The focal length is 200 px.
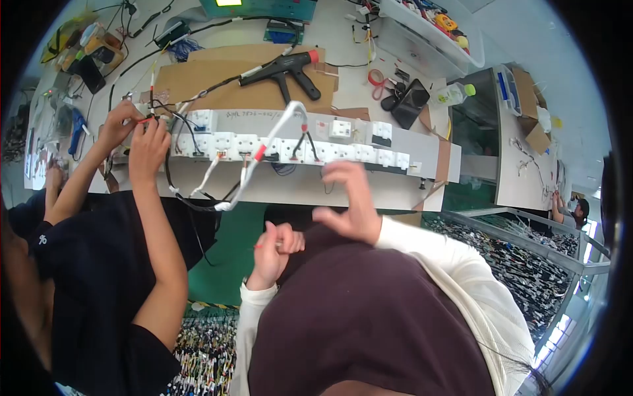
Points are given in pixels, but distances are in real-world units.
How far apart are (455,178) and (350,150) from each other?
1.182ft

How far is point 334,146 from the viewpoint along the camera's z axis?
1.238ft

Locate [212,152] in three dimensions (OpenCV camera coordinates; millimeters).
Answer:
(-180, -94, 341)

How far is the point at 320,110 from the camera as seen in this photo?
1.503 ft

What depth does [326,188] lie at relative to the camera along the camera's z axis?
0.48 meters

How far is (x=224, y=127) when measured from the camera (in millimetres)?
374

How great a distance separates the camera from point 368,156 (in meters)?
0.38

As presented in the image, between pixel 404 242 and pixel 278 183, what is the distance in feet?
0.99

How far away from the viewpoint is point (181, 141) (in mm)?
323

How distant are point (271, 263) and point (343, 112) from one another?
15.62 inches

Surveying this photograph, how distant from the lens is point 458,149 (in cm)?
45.9

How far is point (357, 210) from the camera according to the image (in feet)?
0.98

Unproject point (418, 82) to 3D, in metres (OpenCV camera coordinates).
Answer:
(0.334, -0.365, 0.467)

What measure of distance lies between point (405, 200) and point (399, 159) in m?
0.20

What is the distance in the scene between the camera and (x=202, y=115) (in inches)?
12.56

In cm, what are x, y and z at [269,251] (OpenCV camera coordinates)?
(-6.1, 7.7, 31.3)
